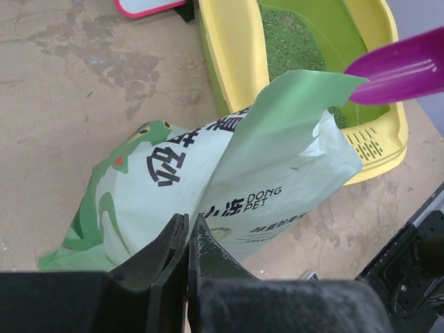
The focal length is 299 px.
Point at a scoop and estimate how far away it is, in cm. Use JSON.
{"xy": [420, 66], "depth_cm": 28.5}
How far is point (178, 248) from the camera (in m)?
0.096
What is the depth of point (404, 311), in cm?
44.3
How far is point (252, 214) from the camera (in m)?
0.197
